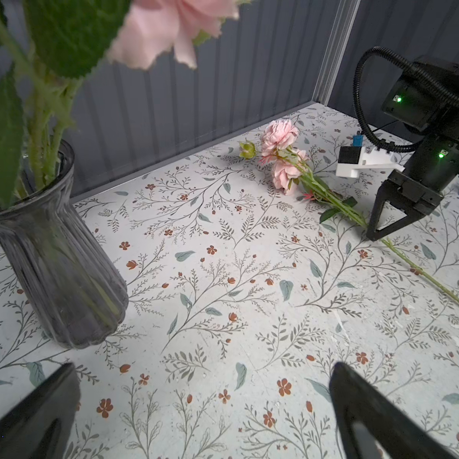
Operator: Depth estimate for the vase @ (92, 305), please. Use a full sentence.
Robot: The photo places the vase @ (92, 305) at a depth of 25.8 cm.
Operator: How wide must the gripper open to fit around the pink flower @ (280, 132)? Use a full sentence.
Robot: The span of the pink flower @ (280, 132) from edge to edge is 6.7 cm.
